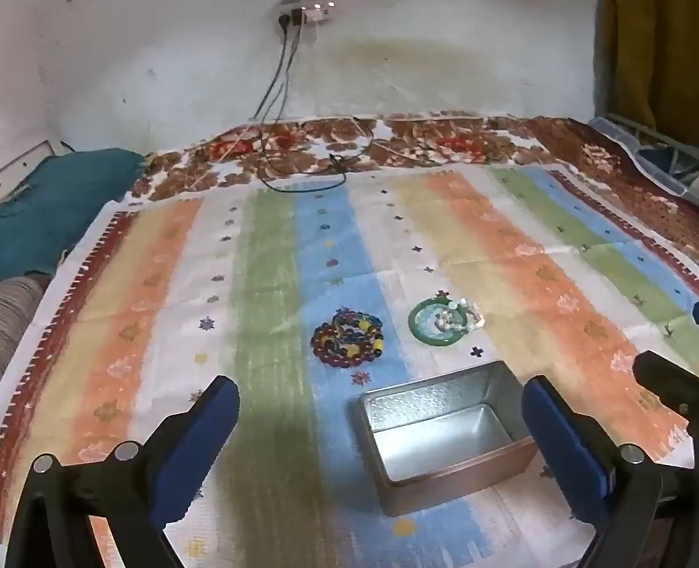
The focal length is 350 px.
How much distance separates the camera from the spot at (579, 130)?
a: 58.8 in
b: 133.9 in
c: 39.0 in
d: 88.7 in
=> c: 39.0 in
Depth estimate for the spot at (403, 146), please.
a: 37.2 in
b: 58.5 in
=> a: 37.2 in
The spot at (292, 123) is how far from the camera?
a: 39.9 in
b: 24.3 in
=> a: 39.9 in
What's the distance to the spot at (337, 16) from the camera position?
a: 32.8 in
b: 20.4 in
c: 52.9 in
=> a: 32.8 in
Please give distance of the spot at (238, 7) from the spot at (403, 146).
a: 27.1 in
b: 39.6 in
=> a: 27.1 in
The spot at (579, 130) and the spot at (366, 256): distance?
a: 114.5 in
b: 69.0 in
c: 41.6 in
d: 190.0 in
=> c: 41.6 in
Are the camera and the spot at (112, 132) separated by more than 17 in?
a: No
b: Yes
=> b: Yes
